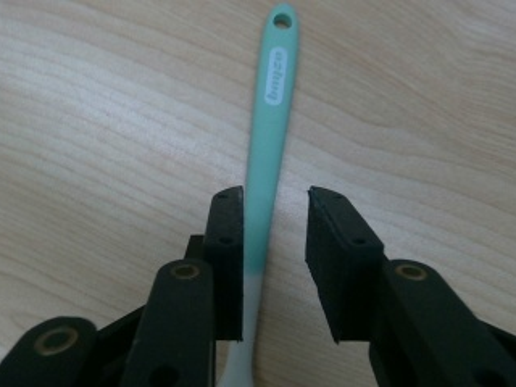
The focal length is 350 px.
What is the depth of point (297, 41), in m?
0.142
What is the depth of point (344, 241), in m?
0.076
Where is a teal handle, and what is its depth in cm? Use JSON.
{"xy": [276, 74], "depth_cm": 13.7}
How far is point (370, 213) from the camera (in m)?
0.138
